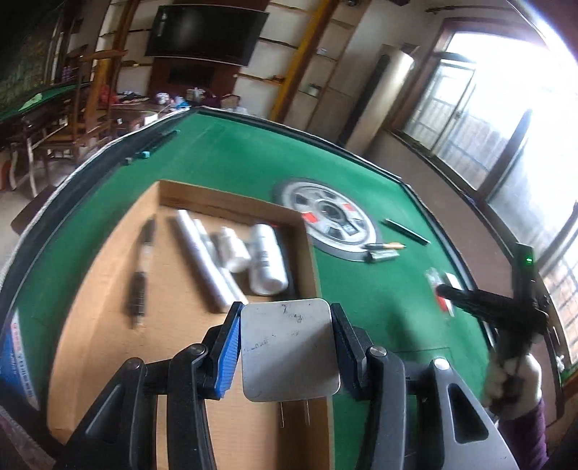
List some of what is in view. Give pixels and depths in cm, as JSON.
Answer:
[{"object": "pen", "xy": [141, 268], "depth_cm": 18.9}, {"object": "cardboard box", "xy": [108, 325], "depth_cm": 14.0}, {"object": "white charger", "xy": [289, 347], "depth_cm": 9.5}]

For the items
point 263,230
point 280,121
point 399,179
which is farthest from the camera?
point 280,121

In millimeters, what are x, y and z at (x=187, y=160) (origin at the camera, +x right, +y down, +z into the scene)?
(-184, -168, 366)

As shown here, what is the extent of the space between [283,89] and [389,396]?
2528 millimetres

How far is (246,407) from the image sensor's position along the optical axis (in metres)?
0.146

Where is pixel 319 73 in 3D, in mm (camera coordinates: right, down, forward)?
(352, -1797, 1724)

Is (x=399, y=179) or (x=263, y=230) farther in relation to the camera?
(x=399, y=179)

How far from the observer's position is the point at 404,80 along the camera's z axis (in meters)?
1.459

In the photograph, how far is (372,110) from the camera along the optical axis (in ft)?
5.617

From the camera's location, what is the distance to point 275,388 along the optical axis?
0.275 ft

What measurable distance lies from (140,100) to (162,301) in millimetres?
2731

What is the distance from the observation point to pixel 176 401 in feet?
0.156

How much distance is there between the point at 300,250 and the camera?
0.273 meters

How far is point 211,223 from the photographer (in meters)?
0.273

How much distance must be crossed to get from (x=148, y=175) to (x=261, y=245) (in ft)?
0.792

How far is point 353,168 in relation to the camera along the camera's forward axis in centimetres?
66.6

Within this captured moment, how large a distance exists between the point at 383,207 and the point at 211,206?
0.441 metres

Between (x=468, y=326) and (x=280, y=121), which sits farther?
(x=280, y=121)
